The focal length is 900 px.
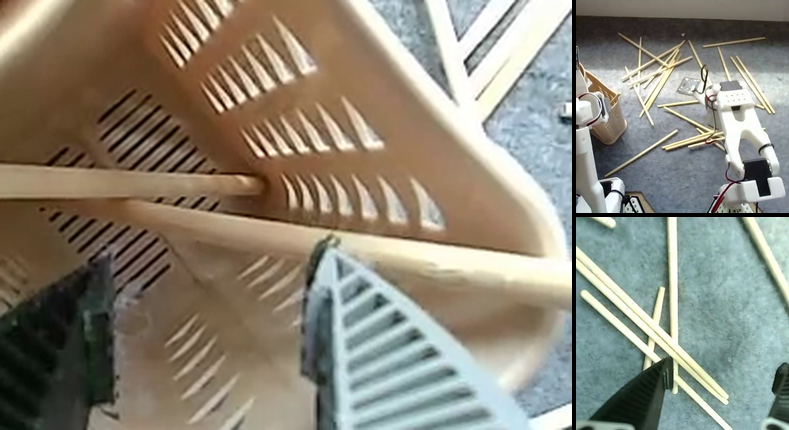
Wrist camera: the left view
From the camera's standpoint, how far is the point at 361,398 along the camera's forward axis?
102mm

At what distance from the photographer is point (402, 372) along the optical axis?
106 mm

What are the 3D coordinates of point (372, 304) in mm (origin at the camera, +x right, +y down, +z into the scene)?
(11, 11, 119)

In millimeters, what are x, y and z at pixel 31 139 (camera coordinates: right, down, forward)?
(-70, -20, 242)

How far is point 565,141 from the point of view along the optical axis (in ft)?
0.91

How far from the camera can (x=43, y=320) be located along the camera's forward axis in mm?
115

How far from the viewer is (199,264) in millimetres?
248

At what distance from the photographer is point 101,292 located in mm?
125

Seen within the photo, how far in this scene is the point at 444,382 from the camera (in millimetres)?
105

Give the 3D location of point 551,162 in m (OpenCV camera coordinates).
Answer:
(0.077, -0.016, 0.278)

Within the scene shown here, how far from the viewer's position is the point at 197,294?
243mm

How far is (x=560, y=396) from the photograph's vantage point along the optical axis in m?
0.28
